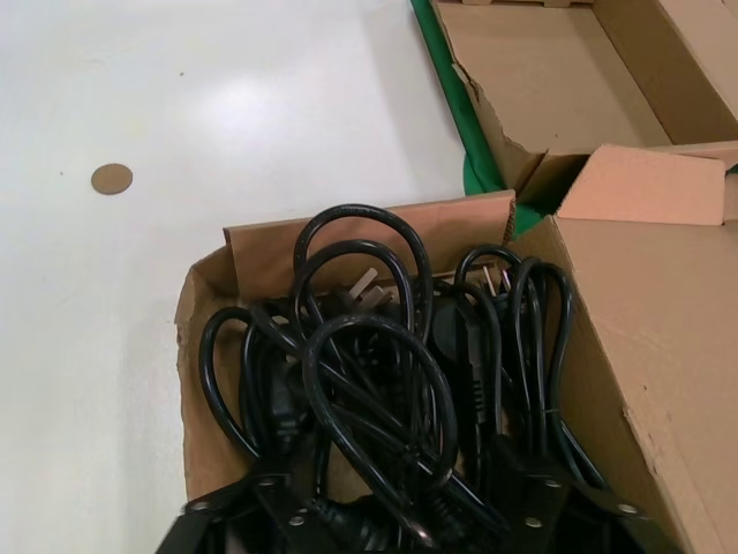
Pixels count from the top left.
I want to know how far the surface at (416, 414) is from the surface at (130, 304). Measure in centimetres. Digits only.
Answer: 18.3
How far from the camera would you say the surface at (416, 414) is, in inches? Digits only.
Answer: 8.2
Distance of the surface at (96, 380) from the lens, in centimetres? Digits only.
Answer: 24.8
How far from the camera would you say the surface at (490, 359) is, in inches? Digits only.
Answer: 9.4
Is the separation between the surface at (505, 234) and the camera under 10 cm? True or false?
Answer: false
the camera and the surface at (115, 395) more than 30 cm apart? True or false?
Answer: false
